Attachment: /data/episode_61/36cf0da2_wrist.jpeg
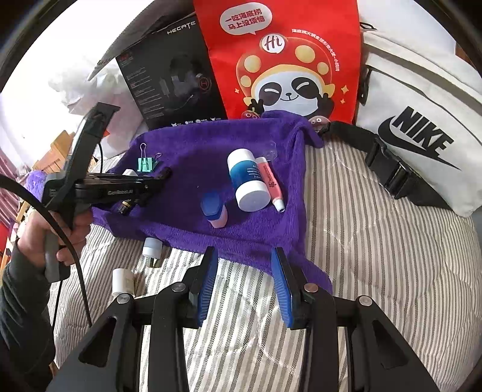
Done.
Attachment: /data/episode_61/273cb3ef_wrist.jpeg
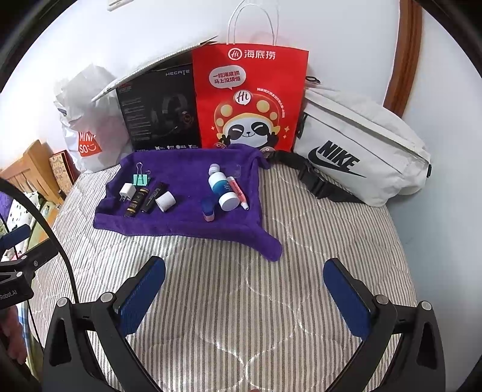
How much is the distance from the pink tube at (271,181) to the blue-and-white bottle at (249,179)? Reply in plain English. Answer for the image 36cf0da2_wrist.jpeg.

Straight line: 1.4 inches.

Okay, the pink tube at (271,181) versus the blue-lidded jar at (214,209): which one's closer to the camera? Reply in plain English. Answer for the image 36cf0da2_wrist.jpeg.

The blue-lidded jar is closer.

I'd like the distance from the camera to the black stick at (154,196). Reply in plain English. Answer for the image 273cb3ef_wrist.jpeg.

13.8 inches, roughly.

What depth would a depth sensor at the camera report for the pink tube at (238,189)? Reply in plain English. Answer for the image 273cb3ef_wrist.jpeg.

Depth: 14.3 inches.

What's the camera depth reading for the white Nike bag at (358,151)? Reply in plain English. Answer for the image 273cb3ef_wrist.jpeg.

Estimated at 12.3 inches.

